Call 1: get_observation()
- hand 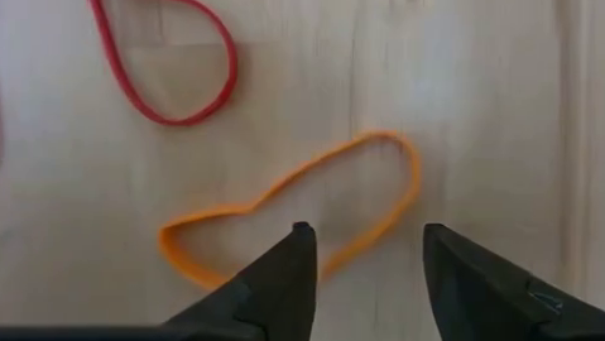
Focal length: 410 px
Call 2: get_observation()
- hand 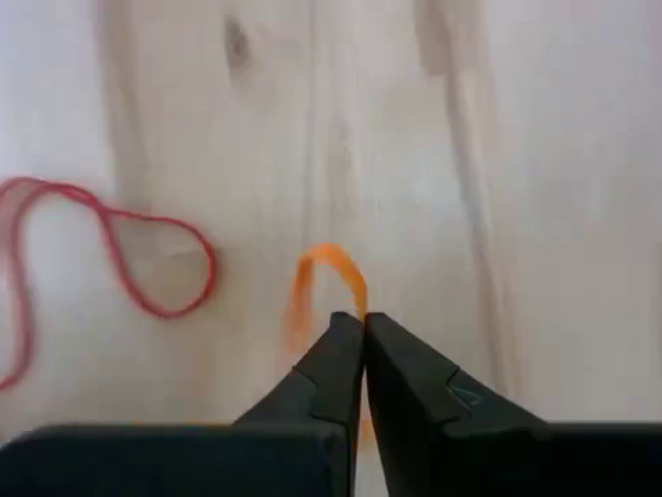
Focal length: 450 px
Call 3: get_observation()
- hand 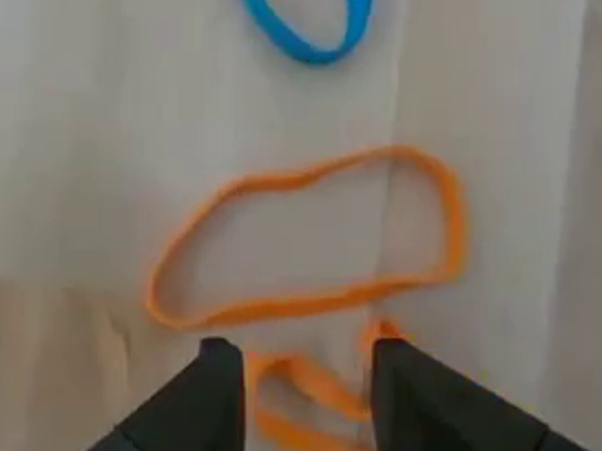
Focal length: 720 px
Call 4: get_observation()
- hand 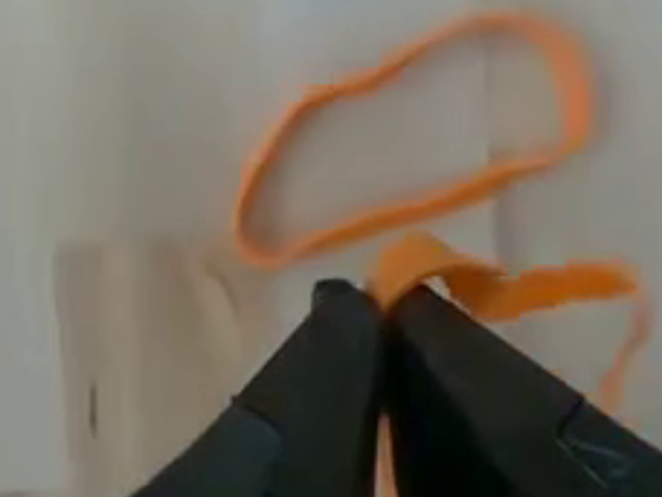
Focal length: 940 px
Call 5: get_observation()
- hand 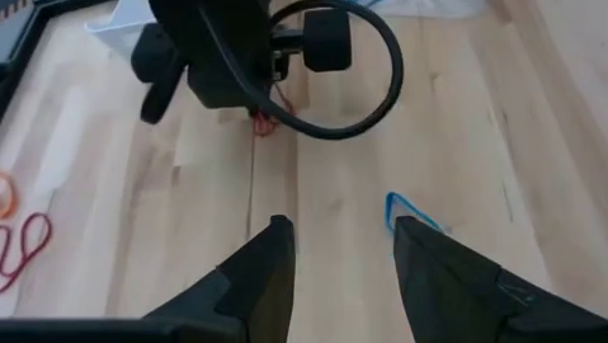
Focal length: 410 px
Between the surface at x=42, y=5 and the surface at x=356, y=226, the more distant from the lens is the surface at x=42, y=5.
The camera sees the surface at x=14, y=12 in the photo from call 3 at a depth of 14.1 cm.
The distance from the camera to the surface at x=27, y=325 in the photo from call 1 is 12.5 cm.
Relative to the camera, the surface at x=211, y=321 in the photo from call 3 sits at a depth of 15.3 cm.
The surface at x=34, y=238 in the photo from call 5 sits 42.0 cm from the camera.
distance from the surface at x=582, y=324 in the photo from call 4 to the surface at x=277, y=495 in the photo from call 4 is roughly 14.2 cm
